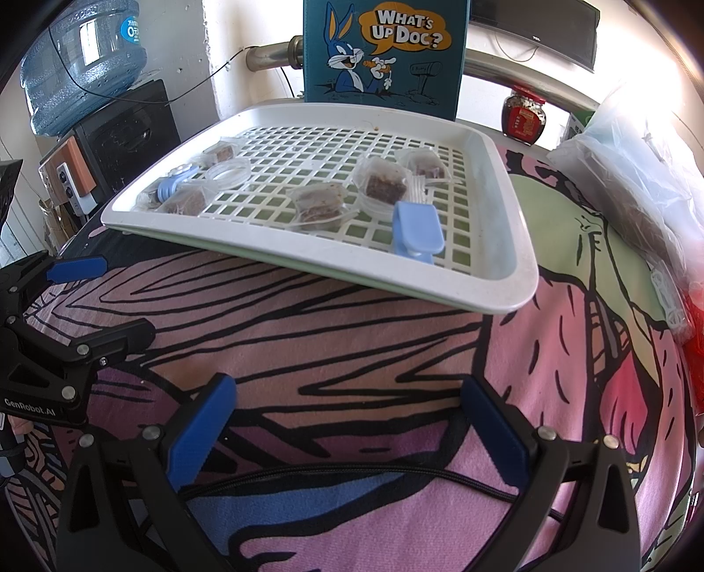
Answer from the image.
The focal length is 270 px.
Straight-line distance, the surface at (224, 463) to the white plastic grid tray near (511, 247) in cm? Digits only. 16.8
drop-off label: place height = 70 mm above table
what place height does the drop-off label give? The label gives a place height of 70 mm above the table.
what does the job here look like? Handling small clear packs on a tray
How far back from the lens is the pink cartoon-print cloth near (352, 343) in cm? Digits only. 12.5
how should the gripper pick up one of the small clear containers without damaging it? Close slowly on its sides with light force, since the thin clear plastic could crush.
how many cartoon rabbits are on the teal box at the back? Just one
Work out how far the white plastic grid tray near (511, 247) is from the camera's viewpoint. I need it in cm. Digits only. 11.8
